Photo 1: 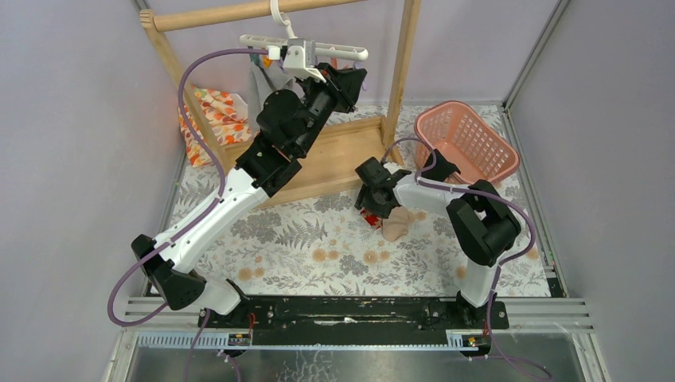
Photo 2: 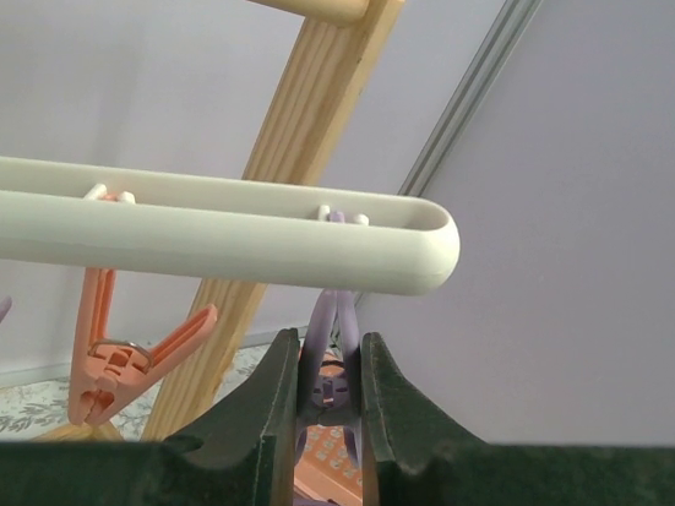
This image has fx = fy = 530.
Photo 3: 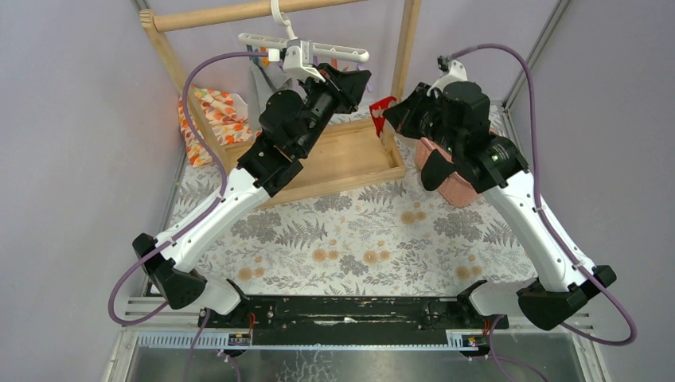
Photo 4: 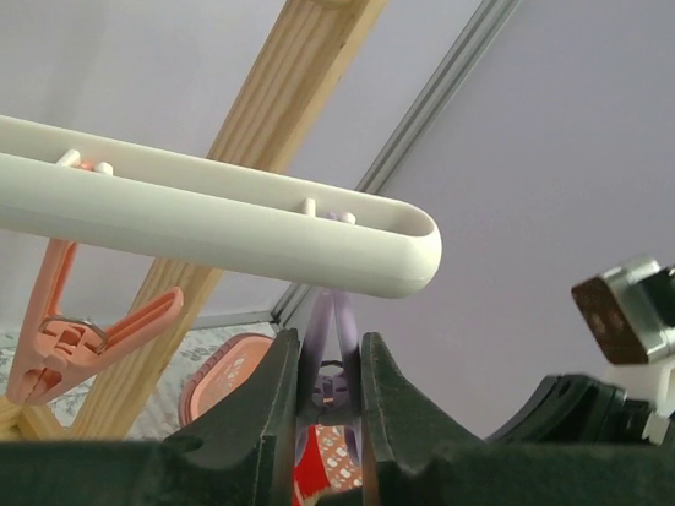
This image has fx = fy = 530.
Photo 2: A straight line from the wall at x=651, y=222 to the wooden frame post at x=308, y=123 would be 51.0 cm long.
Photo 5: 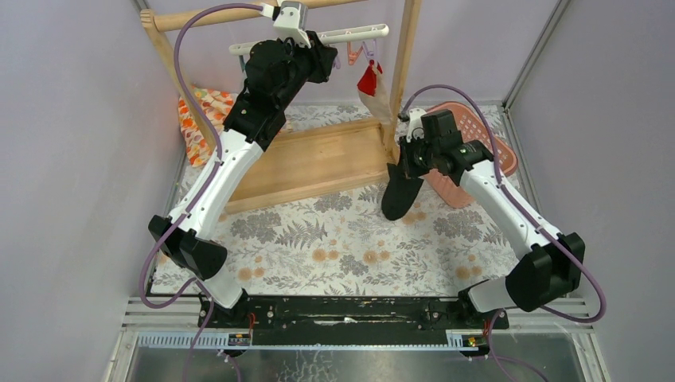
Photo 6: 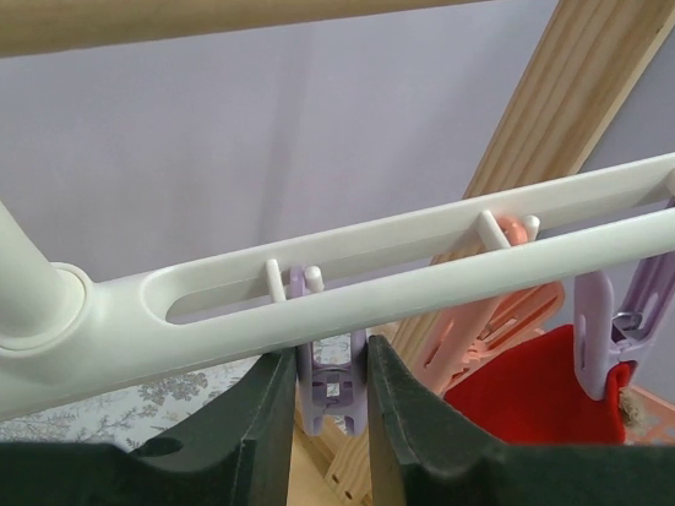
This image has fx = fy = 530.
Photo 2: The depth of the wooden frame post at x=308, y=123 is 31.5 cm.
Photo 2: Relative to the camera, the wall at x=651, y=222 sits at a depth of 63.2 cm.
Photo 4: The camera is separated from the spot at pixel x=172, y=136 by 60.1 cm.
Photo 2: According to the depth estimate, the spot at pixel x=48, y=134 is 49.6 cm from the camera.
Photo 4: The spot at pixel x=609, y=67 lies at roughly 65.6 cm from the camera.
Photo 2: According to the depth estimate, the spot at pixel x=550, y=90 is 71.8 cm from the camera.
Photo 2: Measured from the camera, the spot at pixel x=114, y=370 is 13.9 cm away.
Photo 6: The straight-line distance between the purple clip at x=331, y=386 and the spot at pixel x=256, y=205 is 44.6 cm.
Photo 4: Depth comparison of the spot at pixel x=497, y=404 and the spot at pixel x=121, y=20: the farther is the spot at pixel x=497, y=404.
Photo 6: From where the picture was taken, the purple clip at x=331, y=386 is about 13.9 cm away.
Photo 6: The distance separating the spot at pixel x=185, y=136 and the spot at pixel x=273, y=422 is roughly 42.0 cm.
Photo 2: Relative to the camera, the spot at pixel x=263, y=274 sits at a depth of 11.1 cm.
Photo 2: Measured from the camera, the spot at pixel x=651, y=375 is 63.2 cm away.
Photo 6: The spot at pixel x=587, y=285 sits 15.1 cm from the camera.
